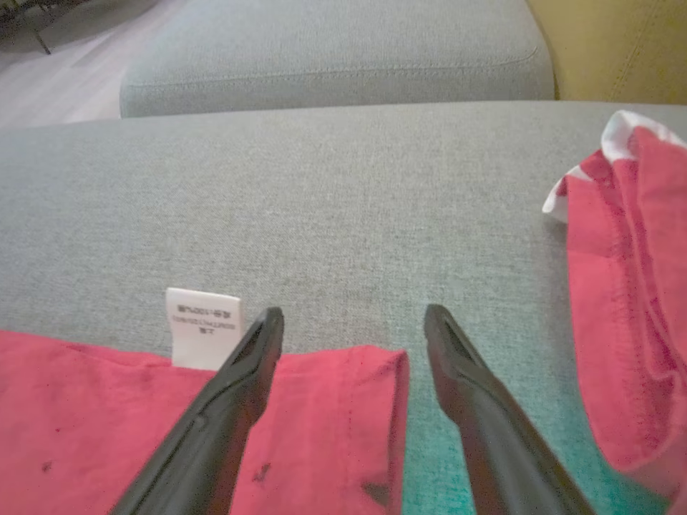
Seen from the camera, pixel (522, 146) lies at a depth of 21.0 cm.
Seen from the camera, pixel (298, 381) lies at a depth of 12.5 cm.
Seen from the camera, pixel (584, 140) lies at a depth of 21.0 cm.
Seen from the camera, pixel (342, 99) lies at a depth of 41.9 cm.
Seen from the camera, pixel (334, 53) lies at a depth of 40.9 cm.
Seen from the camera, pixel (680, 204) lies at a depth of 11.6 cm.
